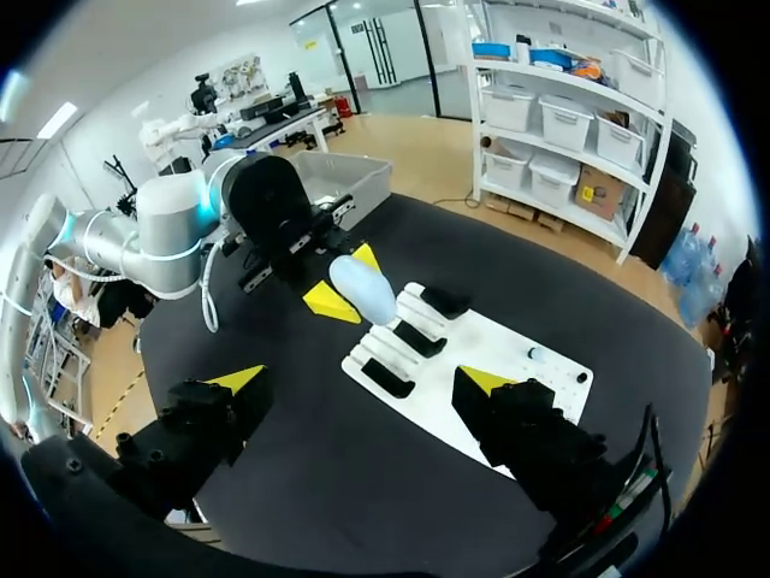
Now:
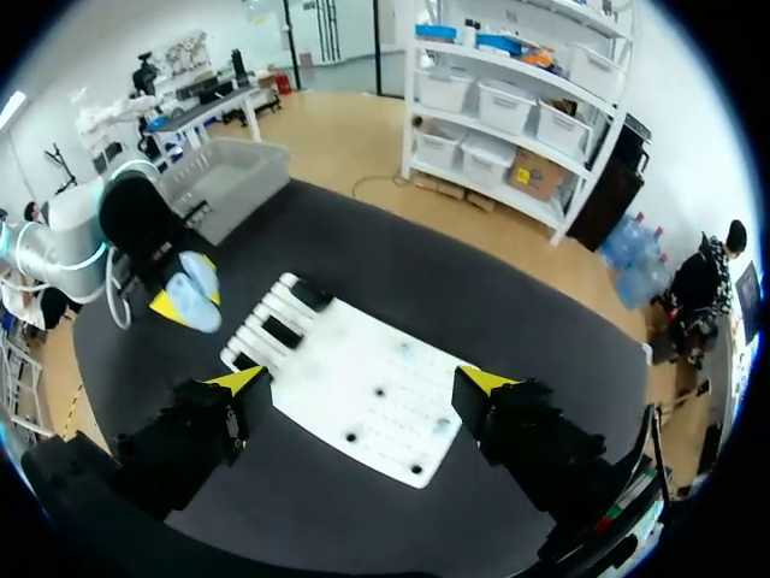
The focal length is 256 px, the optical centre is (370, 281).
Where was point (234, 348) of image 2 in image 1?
[357, 356]
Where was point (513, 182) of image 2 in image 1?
[578, 201]
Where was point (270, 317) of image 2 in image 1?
[401, 323]
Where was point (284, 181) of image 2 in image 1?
[385, 194]
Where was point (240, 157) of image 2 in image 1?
[332, 170]
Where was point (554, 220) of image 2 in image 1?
[618, 239]
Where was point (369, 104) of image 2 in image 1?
[431, 126]
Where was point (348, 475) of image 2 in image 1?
[475, 481]
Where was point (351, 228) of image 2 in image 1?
[466, 241]
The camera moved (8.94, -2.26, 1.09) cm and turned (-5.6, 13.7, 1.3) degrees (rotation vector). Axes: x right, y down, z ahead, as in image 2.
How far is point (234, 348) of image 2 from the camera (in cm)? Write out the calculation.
Match in image 1: (357, 356)
Lens distortion: too large to triangulate
Estimated depth ≈ 29.2 cm
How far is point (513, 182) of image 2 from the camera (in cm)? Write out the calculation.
Match in image 1: (578, 201)
Lens distortion: too large to triangulate
Estimated depth ≈ 136.3 cm
